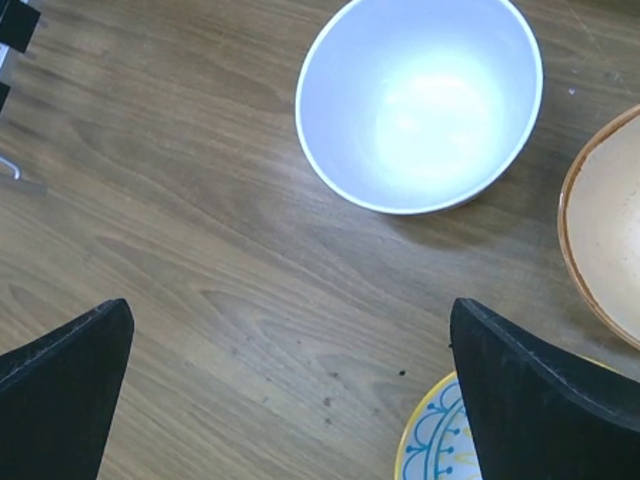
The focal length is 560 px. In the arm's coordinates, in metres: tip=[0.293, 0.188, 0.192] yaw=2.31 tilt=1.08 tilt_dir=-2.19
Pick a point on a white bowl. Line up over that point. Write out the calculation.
White bowl: pixel (419, 85)
Where the gripper would land: (422, 322)
Offset right in the image ≈ 0.008 m
Offset up in the image ≈ 0.131 m
Image right, in the arm's axes = (cos(yaw), sin(yaw)) = (cos(2.31), sin(2.31)) = (-0.674, 0.739)
Image up, in the arm's axes = (-sin(yaw), cos(yaw)) = (-0.739, -0.674)
Move = offset right × image right + offset up × image up = 0.008 × (-0.674, 0.739) + 0.131 × (-0.739, -0.674) = (-0.102, -0.082) m
Target = tip + move = (0.293, 0.188) + (-0.102, -0.082) = (0.191, 0.106) m
Distance to move = √((-0.102)² + (-0.082)²) = 0.131 m
Lined up already (within 0.02 m)? 0.131 ≥ 0.02, so no
